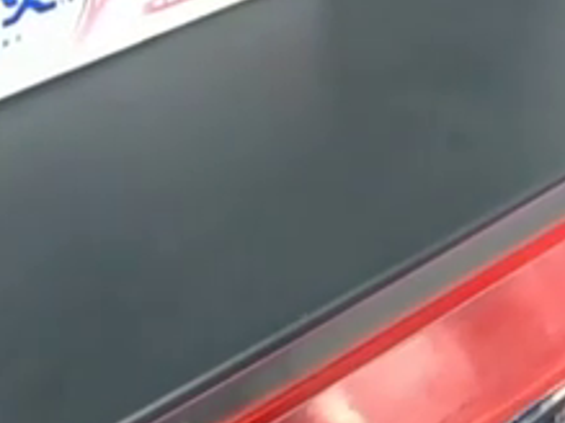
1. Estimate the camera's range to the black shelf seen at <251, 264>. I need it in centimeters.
About 20.5 centimeters
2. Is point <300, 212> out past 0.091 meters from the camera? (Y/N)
Y
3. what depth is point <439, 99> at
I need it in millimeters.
About 260 millimeters
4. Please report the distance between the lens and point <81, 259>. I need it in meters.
About 0.206 meters
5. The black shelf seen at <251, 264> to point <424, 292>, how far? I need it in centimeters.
About 4.2 centimeters
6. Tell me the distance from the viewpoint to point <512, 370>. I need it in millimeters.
About 215 millimeters
